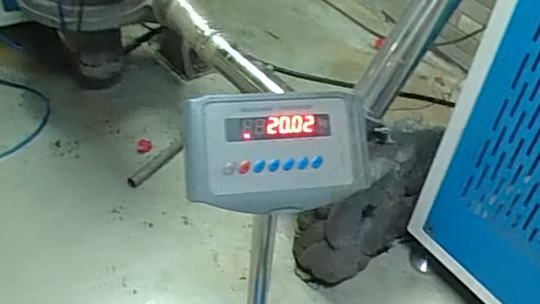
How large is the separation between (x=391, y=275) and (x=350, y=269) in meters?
0.172

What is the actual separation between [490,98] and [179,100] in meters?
1.147

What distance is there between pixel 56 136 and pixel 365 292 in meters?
1.124

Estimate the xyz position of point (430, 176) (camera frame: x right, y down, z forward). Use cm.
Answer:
(41.7, 6.4, 147.1)

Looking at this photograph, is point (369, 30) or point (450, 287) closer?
point (450, 287)

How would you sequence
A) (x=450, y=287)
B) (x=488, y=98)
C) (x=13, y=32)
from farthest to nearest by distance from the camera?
1. (x=13, y=32)
2. (x=450, y=287)
3. (x=488, y=98)

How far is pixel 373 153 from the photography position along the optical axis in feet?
4.614

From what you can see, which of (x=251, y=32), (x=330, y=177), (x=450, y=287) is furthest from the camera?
(x=251, y=32)

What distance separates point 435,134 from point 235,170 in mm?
913

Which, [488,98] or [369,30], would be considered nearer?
[488,98]

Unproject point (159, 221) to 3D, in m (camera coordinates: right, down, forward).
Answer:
(-0.325, 0.203, 1.680)

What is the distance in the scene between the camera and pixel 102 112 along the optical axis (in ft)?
6.610

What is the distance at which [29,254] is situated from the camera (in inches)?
61.35

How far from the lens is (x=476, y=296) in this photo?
1.448 metres

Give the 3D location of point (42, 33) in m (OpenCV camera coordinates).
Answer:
(-0.838, -0.435, 2.097)

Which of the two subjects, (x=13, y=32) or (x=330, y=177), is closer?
(x=330, y=177)

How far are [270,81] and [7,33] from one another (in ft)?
3.756

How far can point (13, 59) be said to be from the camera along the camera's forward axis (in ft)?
7.189

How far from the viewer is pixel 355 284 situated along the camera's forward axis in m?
1.557

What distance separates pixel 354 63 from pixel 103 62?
41.75 inches

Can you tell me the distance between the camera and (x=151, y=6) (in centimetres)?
173.8

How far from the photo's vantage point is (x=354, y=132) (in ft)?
2.562

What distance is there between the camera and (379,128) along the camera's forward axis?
56.98 inches
